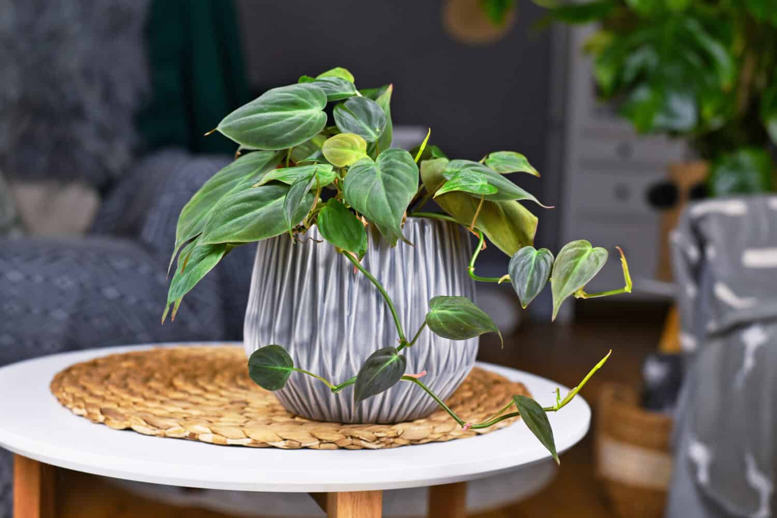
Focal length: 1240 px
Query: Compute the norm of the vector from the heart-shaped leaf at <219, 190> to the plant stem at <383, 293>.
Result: ~16.0 centimetres
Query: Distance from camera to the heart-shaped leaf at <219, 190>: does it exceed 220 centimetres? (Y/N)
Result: N
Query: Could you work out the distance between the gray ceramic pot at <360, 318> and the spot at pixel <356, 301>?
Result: 1.3 centimetres or so.
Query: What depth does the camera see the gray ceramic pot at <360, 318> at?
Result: Roughly 92.6 centimetres.
